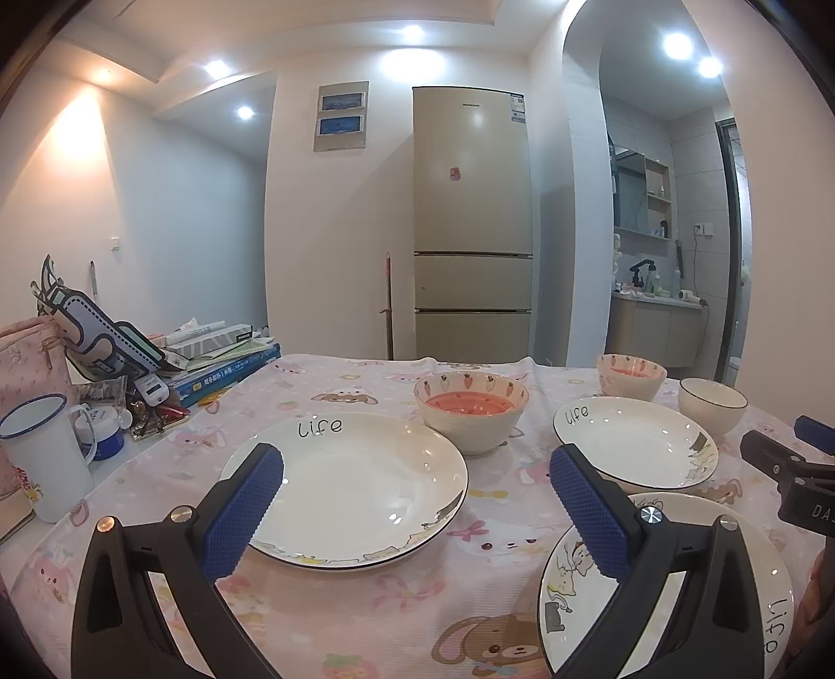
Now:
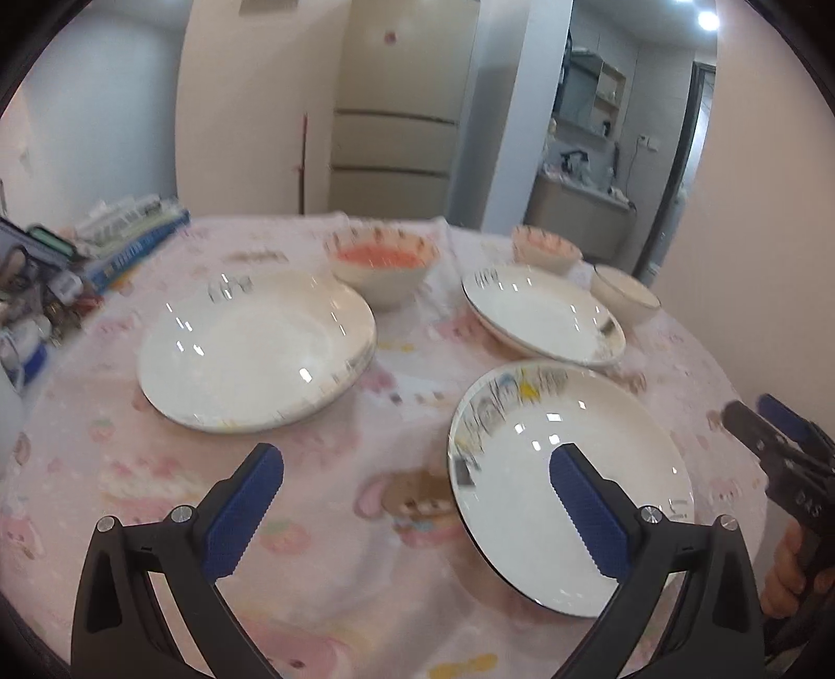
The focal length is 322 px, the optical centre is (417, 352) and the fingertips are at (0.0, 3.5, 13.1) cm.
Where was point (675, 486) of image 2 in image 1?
[775, 587]
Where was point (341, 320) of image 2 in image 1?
[432, 468]
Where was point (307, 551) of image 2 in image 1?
out of view
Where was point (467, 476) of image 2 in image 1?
[557, 619]
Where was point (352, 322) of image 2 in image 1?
[443, 469]
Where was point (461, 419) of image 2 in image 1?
[554, 563]
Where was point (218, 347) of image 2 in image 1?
[305, 482]
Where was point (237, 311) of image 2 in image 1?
[326, 449]
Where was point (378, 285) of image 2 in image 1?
[469, 432]
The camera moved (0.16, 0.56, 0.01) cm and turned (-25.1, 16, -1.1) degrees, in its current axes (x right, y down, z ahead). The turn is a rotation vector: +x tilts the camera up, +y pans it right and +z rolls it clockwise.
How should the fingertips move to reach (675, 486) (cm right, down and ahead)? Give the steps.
In image 1: (775, 587)
Lens distortion: too large to triangulate
Depth ≈ 17.5 cm
Right of the camera ≈ 20.4 cm
Down from the camera ≈ 10.6 cm
From the fingertips = (right, down, depth) - fingertips = (20.4, 10.6, 17.5) - (0.0, 3.5, 13.1) = (20.4, 7.1, 4.4) cm
Is that point where the fingertips would close? no
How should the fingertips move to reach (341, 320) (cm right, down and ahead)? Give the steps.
In image 1: (432, 468)
Lens distortion: small
With the camera's turn undone = (432, 468) rotated by (25.1, -16, 1.1) degrees = (340, 322)
Disparity in y = 322 - 320 = 2 px, too small to triangulate
Depth ≈ 27.7 cm
Right of the camera ≈ -6.7 cm
Down from the camera ≈ -2.8 cm
From the fingertips = (right, down, depth) - fingertips = (-6.7, -2.8, 27.7) - (0.0, 3.5, 13.1) = (-6.7, -6.3, 14.6) cm
Is that point where the fingertips would close? no
